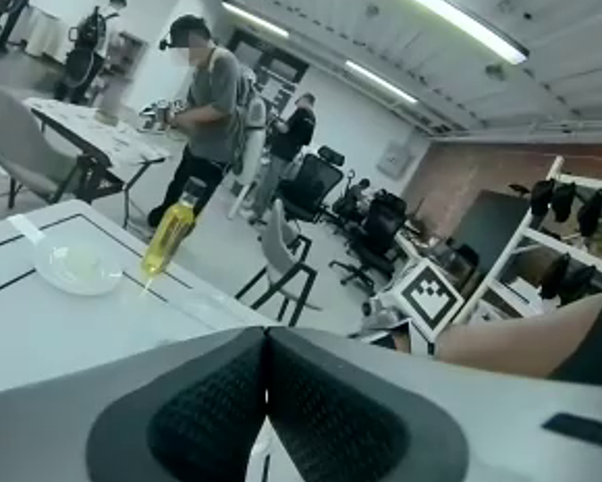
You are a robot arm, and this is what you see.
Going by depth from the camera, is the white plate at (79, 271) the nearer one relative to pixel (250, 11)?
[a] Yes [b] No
[a] Yes
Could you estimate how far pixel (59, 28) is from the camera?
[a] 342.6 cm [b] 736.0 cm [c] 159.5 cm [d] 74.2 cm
[a] 342.6 cm
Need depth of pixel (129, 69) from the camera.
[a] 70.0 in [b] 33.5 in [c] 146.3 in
[c] 146.3 in
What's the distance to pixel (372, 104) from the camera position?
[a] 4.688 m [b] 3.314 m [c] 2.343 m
[a] 4.688 m
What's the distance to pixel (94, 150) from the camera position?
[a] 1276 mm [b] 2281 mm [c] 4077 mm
[a] 1276 mm
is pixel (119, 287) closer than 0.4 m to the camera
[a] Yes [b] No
[b] No
